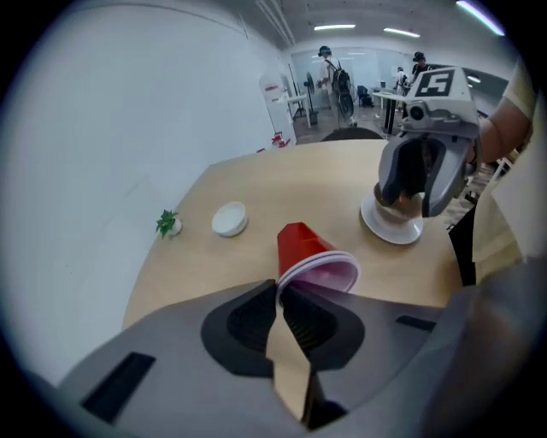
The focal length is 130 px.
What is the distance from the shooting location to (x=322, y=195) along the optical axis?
34.5cm

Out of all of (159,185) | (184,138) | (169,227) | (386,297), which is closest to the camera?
(386,297)

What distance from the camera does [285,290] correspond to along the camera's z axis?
0.096m

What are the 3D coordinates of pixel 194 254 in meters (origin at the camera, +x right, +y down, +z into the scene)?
(-0.246, 0.112, 0.342)

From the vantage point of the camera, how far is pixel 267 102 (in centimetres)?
166.5

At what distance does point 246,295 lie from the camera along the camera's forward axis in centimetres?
7.6

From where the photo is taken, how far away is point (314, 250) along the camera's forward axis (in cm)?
11.0

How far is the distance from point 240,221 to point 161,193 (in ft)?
1.772

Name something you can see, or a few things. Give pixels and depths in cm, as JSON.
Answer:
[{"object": "white plate", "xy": [392, 227], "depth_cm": 22.8}]

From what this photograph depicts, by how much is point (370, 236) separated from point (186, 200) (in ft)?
2.417

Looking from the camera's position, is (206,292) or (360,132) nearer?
(206,292)

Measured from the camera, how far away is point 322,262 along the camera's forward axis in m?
0.094

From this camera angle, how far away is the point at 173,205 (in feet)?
1.892

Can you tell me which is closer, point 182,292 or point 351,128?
point 182,292

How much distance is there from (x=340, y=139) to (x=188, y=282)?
122.0cm

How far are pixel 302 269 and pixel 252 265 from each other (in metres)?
0.207

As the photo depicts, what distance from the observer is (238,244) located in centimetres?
32.3

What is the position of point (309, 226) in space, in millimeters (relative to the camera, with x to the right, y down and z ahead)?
(80, 21, 299)
